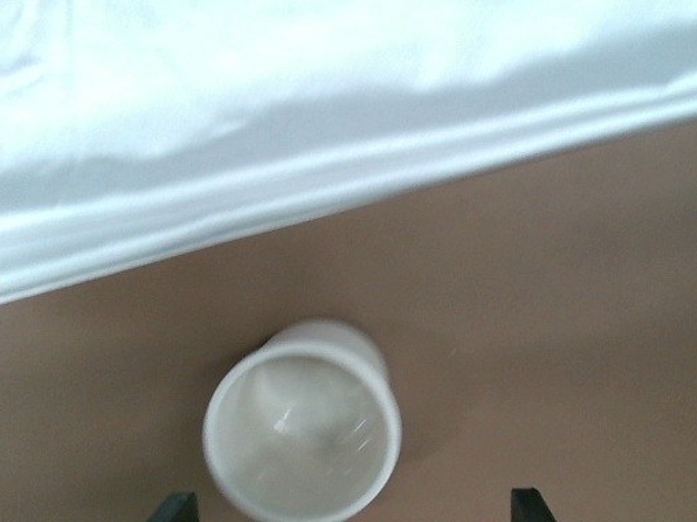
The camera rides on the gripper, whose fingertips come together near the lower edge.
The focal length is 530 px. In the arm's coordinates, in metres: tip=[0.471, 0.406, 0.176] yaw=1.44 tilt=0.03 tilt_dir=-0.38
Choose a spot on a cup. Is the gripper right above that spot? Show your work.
Cup: at (301, 425)
Where the gripper would land: (371, 384)
Offset right in the picture: about -0.045 m
Offset up in the picture: about -0.038 m
Picture right, in the arm's axes = (cos(yaw), sin(yaw)) = (cos(1.44), sin(1.44)) = (0.130, 0.991)
Picture up, in the arm's axes = (-sin(yaw), cos(yaw)) = (-0.991, 0.130)
Move = offset right * picture right + offset up * picture up = -0.045 * (0.130, 0.991) + (-0.038) * (-0.991, 0.130) = (0.032, -0.050) m
Target = tip + move = (0.471, 0.406) + (0.032, -0.050) = (0.503, 0.356) m
Length of the move = sqrt(0.032^2 + (-0.050)^2) = 0.059 m
Lined up (within 0.02 m)? 0.059 >= 0.02, so no
